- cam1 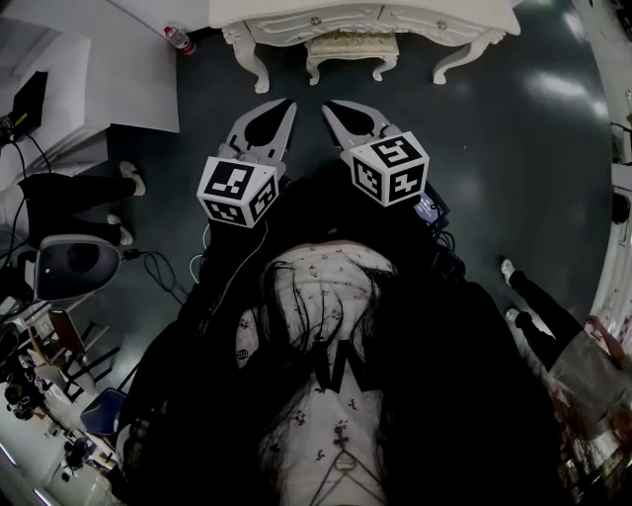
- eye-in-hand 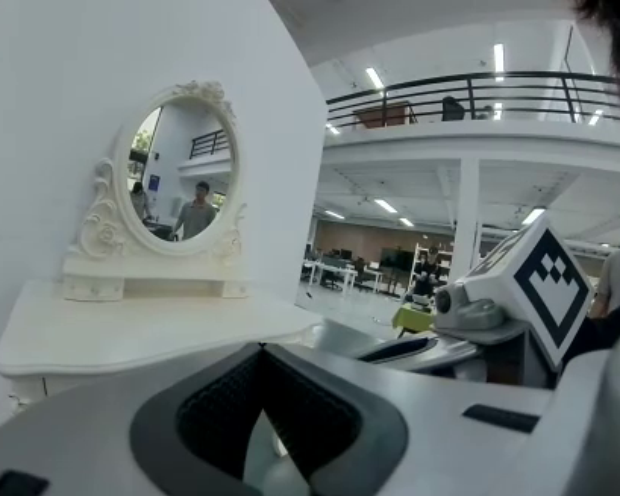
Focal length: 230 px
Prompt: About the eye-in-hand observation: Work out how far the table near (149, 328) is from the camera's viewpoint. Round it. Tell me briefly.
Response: Roughly 0.46 m.

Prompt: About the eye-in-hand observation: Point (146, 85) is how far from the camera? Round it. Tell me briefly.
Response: The depth is 0.56 m.

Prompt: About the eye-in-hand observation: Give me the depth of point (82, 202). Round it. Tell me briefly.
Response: Close to 0.49 m.

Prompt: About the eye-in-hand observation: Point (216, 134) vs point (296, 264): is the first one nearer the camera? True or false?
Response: True

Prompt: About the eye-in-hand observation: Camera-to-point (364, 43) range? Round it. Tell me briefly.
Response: Somewhere near 3.08 m.

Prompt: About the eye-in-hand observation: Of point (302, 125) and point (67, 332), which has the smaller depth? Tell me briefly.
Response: That would be point (67, 332).

